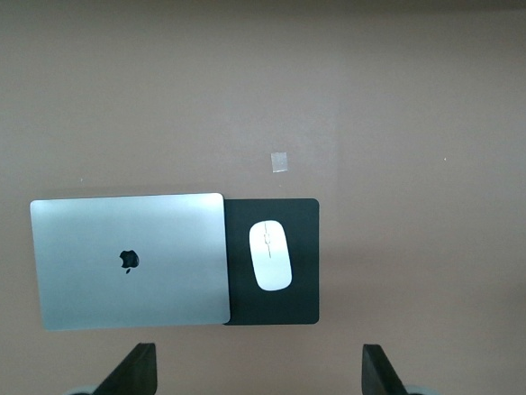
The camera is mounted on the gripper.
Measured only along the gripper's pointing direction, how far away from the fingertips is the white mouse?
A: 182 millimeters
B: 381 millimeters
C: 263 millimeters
B

